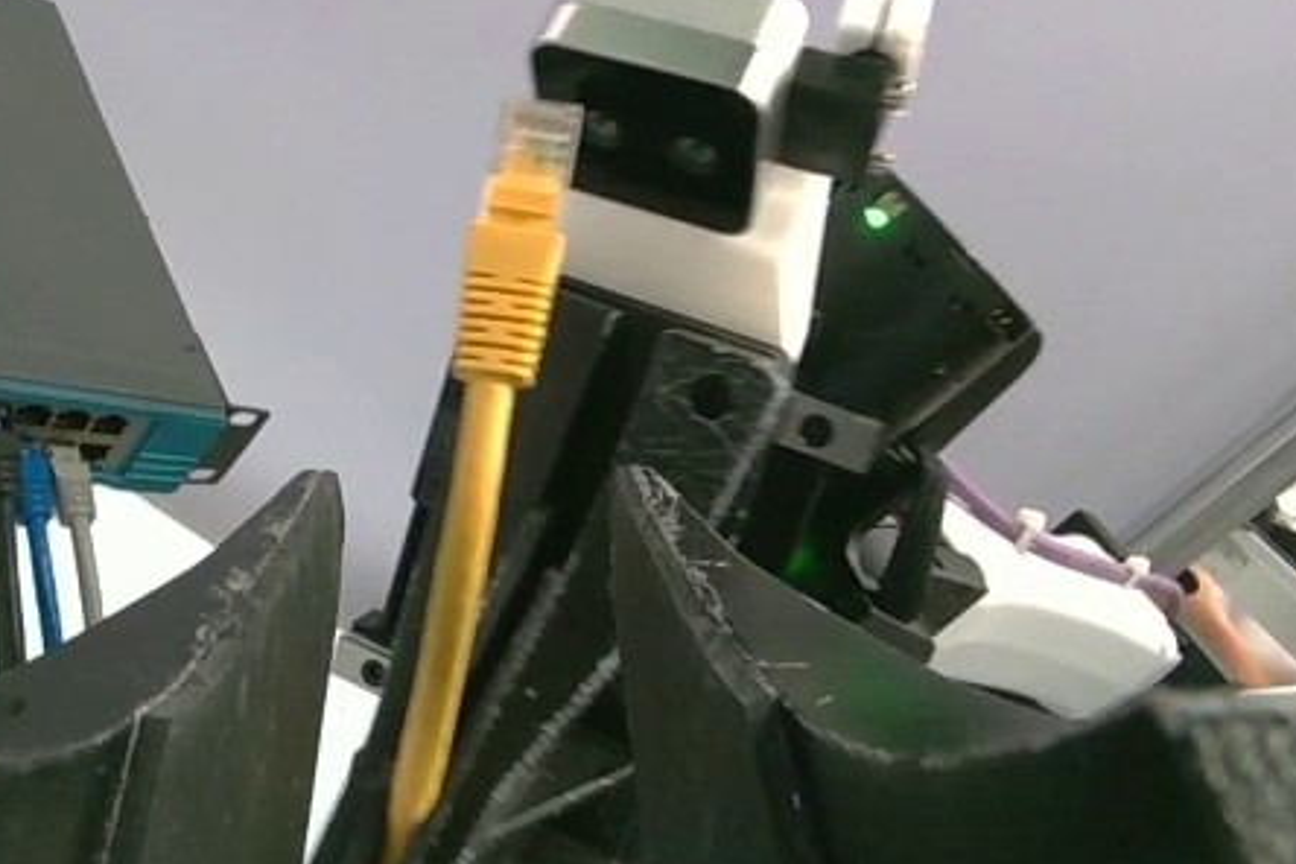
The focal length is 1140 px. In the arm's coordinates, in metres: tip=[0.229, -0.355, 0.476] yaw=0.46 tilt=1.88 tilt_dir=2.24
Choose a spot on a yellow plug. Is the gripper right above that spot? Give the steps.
Yellow plug: pixel (512, 261)
Spot straight below the gripper: (451, 526)
Offset right in the picture ≈ -0.006 m, ignoring height (the point only appears right of the landing spot because of the viewpoint)
Offset up in the picture ≈ 0.028 m
Picture right, in the arm's axes = (cos(yaw), sin(yaw)) = (cos(0.46), sin(0.46)) = (0.896, 0.444)
Picture up, in the arm's axes = (-sin(yaw), cos(yaw)) = (-0.444, 0.896)
Move = offset right · picture right + offset up · picture up = -0.006 · (0.896, 0.444) + 0.028 · (-0.444, 0.896) = (-0.018, 0.022) m
Goal = tip + move = (0.229, -0.355) + (-0.018, 0.022) = (0.211, -0.333) m
Distance to move = √((-0.018)² + 0.022²) = 0.028 m
Lined up (within 0.02 m)? 0.028 ≥ 0.02, so no
